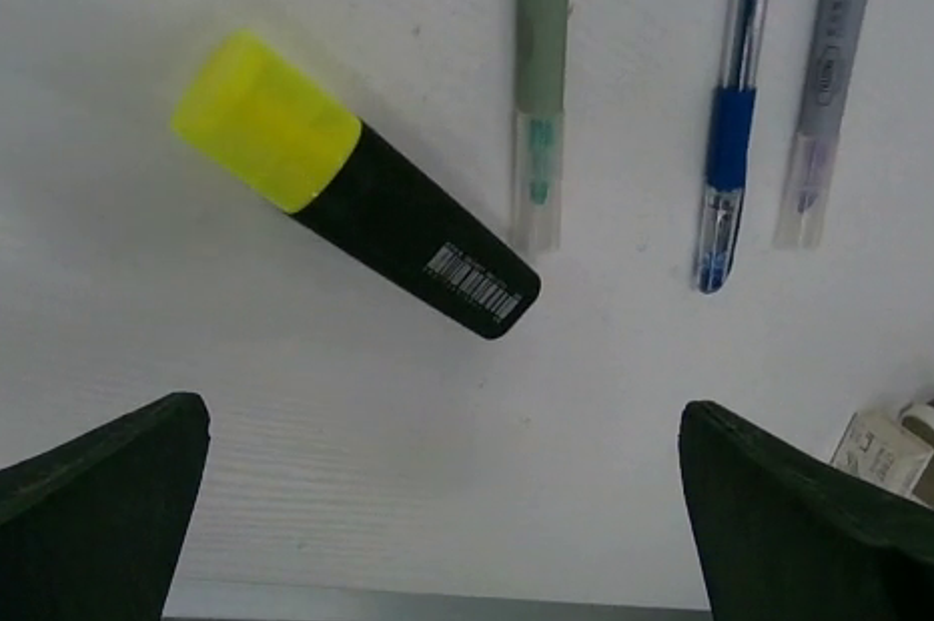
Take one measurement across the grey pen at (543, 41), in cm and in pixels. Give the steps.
Actual size ~ 1.2 cm
Edge pixels: (515, 40), (565, 42)
Size in the image = sqrt((565 - 515)**2 + (42 - 40)**2) = 50 px
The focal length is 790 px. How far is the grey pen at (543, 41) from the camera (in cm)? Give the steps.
Depth = focal length * actual size / size in the image = 790 * 1.2 / 50 = 19.0 cm
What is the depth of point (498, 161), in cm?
20.2
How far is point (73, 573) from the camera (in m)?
0.10
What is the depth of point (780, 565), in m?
0.10
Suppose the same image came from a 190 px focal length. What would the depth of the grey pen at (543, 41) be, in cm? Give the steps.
Depth = focal length * actual size / size in the image = 190 * 1.2 / 50 = 4.6 cm
